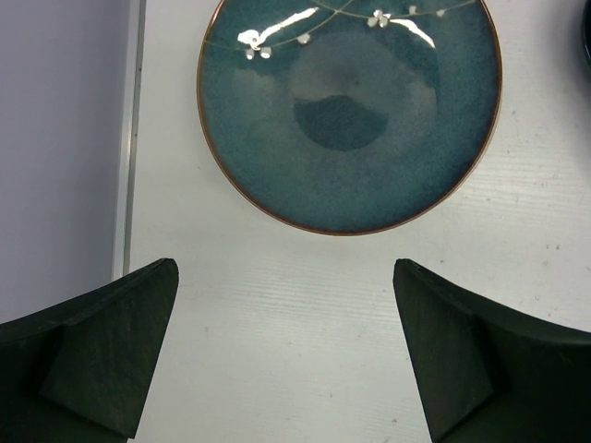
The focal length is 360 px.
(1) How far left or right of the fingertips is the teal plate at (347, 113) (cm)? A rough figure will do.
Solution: For the teal plate at (347, 113): 4 cm to the right.
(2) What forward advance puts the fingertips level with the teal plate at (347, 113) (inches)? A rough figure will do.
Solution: 6 in in the pointing direction.
